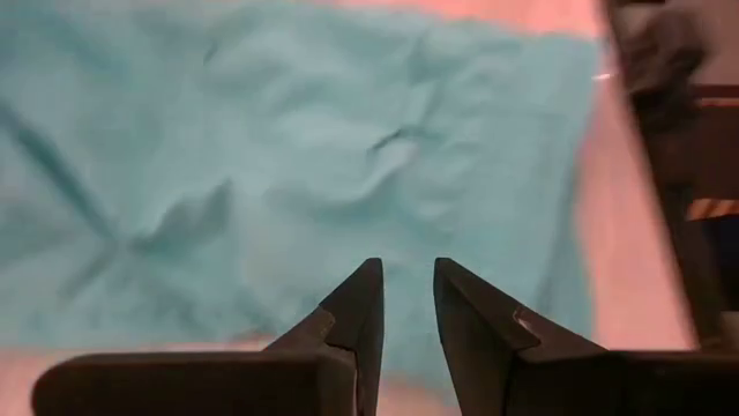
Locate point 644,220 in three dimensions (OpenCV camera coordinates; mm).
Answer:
(176, 5, 239)

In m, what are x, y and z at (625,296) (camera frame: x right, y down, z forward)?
(0.146, 0.049, 0.213)

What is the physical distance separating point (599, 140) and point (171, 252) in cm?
30.2

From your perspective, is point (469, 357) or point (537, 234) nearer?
point (469, 357)

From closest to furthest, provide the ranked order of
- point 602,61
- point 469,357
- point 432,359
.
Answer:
point 469,357, point 432,359, point 602,61

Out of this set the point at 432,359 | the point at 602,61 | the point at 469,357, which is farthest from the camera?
the point at 602,61

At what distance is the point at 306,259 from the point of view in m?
0.223

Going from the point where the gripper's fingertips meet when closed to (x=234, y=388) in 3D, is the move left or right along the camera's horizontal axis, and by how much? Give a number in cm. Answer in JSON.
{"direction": "left", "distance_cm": 2.3}

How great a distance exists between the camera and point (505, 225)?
0.789ft

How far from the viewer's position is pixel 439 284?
0.313ft

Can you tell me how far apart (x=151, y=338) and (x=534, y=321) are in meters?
0.208

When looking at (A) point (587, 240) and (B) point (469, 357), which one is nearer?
(B) point (469, 357)

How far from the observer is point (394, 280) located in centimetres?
22.0

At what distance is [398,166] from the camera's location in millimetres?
249

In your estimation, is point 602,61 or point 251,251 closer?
point 251,251

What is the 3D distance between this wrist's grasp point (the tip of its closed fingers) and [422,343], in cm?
10.9

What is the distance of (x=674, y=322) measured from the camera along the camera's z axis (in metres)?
0.204

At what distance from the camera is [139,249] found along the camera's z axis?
0.721 feet

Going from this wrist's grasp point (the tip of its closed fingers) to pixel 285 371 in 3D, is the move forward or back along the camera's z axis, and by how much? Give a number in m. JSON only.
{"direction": "back", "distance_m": 0.074}

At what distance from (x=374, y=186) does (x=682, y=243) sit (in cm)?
19.4

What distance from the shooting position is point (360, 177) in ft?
0.800

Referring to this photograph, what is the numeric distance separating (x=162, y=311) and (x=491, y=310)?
0.655 feet

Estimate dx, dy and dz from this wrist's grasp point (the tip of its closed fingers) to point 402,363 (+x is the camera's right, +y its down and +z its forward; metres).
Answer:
(0.006, 0.061, 0.088)

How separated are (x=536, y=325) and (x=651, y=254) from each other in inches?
8.41

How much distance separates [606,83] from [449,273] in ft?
0.964

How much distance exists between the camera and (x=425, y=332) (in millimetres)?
206

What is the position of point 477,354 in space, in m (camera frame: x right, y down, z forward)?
(0.020, 0.027, 0.071)
